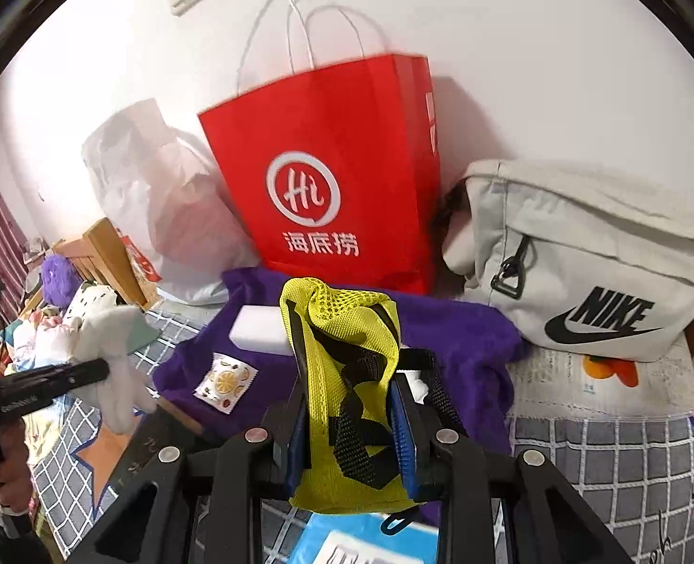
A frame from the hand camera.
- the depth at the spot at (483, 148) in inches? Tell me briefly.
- The z-distance from the camera to the spot at (483, 148) is 11.4 in.
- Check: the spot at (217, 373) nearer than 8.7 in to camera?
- No.
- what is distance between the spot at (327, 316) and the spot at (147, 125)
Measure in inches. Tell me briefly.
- The distance from the spot at (327, 316) to the spot at (147, 125) is 13.5 in.
